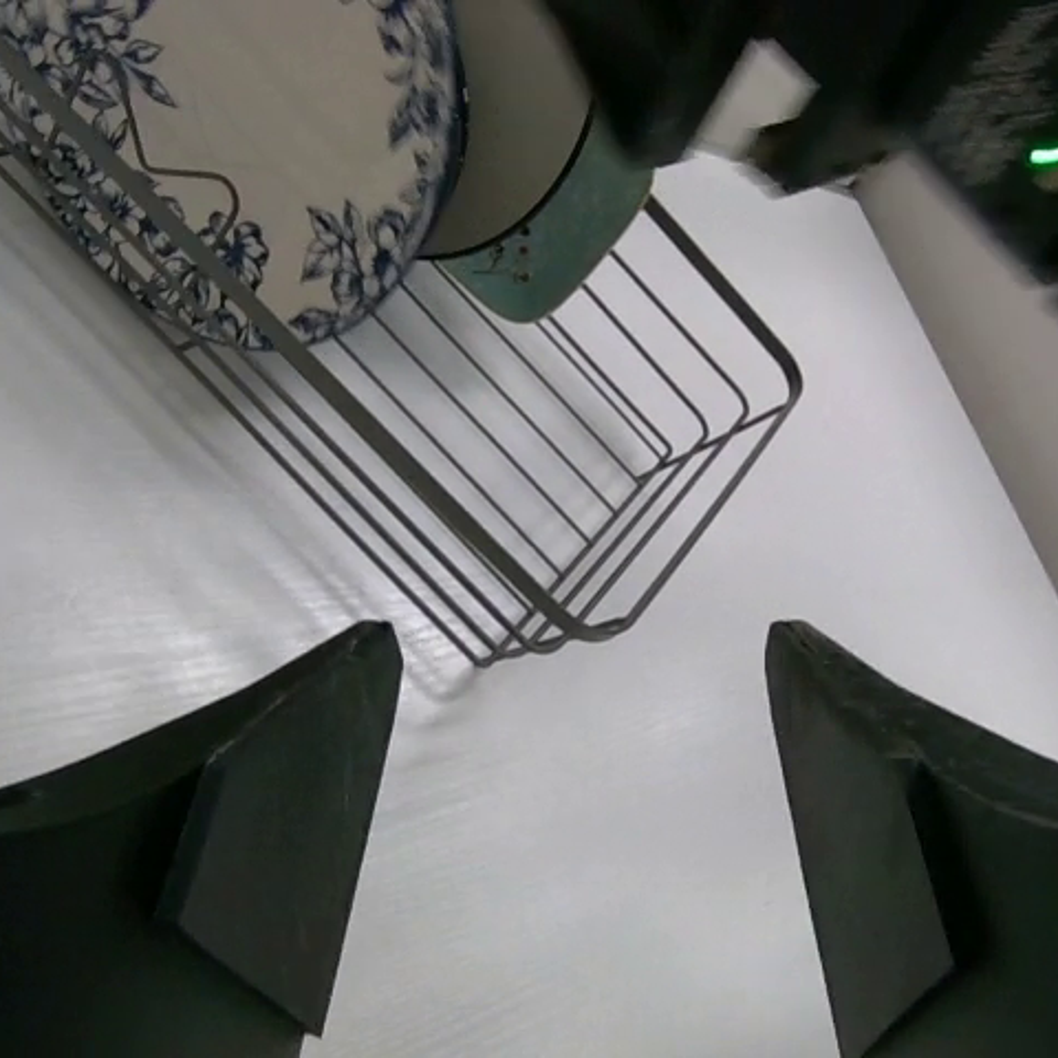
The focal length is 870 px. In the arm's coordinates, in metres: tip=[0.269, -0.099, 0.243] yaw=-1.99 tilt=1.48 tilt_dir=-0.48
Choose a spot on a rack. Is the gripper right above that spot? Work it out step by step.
Rack: at (525, 479)
Spot straight below the gripper: (240, 880)
Error right in the picture ~ 0.104 m
Error up in the picture ~ 0.223 m
Picture right, in the arm's axes = (cos(yaw), sin(yaw)) = (cos(-1.99), sin(-1.99)) = (-0.407, -0.913)
Picture up, in the arm's axes = (-sin(yaw), cos(yaw)) = (0.913, -0.407)
Move = error right * picture right + error up * picture up = 0.104 * (-0.407, -0.913) + 0.223 * (0.913, -0.407) = (0.161, -0.186) m
Goal = tip + move = (0.269, -0.099) + (0.161, -0.186) = (0.430, -0.285) m
Length of the move = sqrt(0.161**2 + (-0.186)**2) = 0.246 m
Lined up (within 0.02 m)? 0.246 >= 0.02, so no
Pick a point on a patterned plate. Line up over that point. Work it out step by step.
Patterned plate: at (294, 126)
Spot straight below the gripper: (240, 880)
Error right in the picture ~ -0.065 m (measured in the arm's xy plane; from this camera angle, the point appears right of the landing spot)
Error up in the picture ~ 0.259 m
Picture right, in the arm's axes = (cos(yaw), sin(yaw)) = (cos(-1.99), sin(-1.99)) = (-0.407, -0.913)
Picture up, in the arm's axes = (-sin(yaw), cos(yaw)) = (0.913, -0.407)
Move = error right * picture right + error up * picture up = -0.065 * (-0.407, -0.913) + 0.259 * (0.913, -0.407) = (0.263, -0.046) m
Goal = tip + move = (0.269, -0.099) + (0.263, -0.046) = (0.532, -0.145) m
Length of the move = sqrt(0.263**2 + (-0.046)**2) = 0.267 m
Lined up to begin with (within 0.02 m)? 0.267 >= 0.02, so no
